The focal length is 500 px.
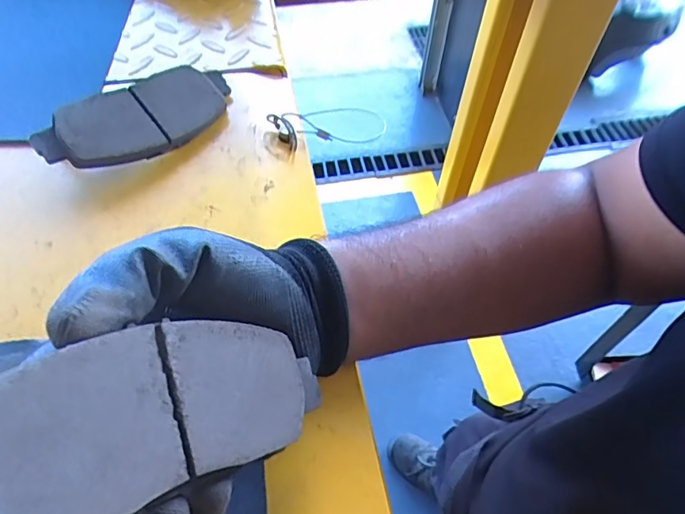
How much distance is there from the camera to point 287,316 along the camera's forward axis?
224 millimetres

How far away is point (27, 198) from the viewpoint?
1.131 ft

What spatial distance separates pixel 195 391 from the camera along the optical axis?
0.177m

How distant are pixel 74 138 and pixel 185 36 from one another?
17.9 cm

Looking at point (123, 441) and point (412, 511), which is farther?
point (412, 511)

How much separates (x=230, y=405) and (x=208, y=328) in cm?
3.0

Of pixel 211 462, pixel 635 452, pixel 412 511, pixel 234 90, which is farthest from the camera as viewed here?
pixel 412 511

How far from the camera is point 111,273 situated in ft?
0.565

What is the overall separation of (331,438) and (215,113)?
25.9 centimetres

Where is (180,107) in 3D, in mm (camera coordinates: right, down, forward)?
(-119, -110, 370)

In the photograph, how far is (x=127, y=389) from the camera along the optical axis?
161 millimetres

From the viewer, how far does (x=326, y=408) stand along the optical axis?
264 millimetres

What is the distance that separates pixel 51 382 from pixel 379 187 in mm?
2104

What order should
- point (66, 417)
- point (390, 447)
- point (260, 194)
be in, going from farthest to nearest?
point (390, 447) → point (260, 194) → point (66, 417)

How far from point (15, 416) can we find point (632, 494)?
28.1cm

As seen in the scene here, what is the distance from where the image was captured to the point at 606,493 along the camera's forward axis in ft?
0.922

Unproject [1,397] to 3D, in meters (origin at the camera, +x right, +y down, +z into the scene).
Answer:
(-0.092, 0.038, 0.136)

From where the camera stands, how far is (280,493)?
0.783 feet

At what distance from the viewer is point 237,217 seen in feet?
1.093

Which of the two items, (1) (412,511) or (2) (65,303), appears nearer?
(2) (65,303)

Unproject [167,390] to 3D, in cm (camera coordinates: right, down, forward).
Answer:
(-5.9, 4.5, 17.0)

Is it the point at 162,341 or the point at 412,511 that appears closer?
the point at 162,341

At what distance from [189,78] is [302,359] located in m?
0.264
